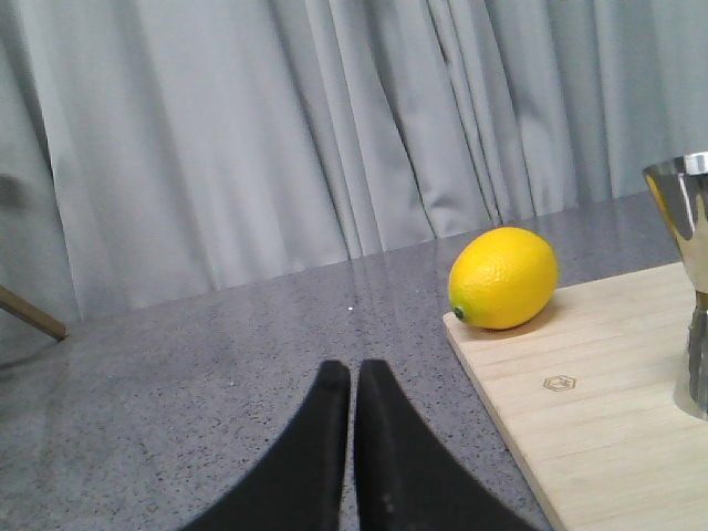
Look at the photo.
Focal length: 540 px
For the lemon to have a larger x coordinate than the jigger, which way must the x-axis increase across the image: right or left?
left
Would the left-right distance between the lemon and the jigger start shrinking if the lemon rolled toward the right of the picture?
yes
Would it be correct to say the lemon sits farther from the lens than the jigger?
yes
